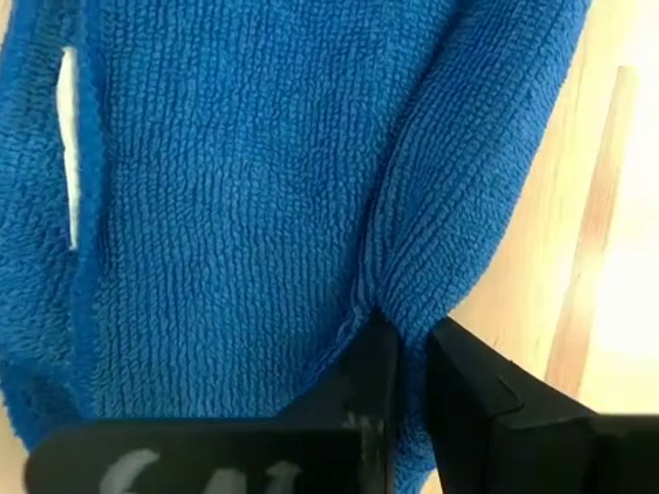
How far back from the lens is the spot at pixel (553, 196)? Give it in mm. About 114 mm.
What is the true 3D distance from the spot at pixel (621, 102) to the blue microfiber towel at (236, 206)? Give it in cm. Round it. About 11 cm.
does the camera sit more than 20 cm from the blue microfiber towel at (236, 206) Nope.
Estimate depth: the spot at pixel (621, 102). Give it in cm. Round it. About 12 cm.
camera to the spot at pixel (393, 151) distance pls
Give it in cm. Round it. About 10 cm.
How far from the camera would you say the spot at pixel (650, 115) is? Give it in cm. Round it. About 12 cm.
